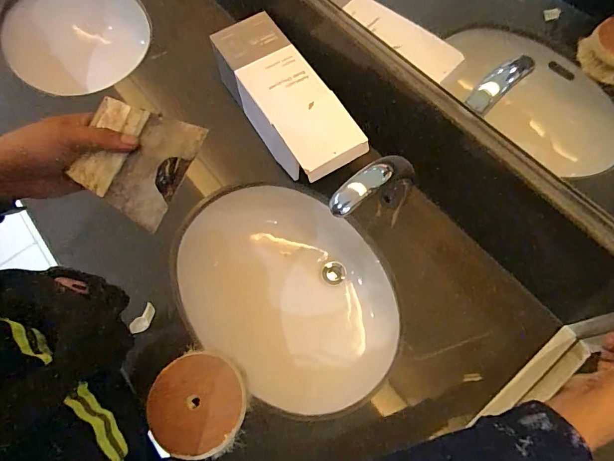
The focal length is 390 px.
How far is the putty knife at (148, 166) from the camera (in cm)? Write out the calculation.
Opposite edges: (202, 126), (147, 230)
Real span parallel to the image plane: about 11.2 cm
Apparent span = sqrt((202 - 147)^2 + (230 - 126)^2) = 118 px
Depth = focal length * real span / apparent span = 390 * 11.2 / 118 = 37.0 cm
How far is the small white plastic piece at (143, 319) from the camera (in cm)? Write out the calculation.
Opposite edges: (154, 307), (132, 334)
Real span parallel to the image plane: about 5.7 cm
Apparent span = sqrt((154 - 132)^2 + (334 - 307)^2) = 35 px
Depth = focal length * real span / apparent span = 390 * 5.7 / 35 = 63.5 cm
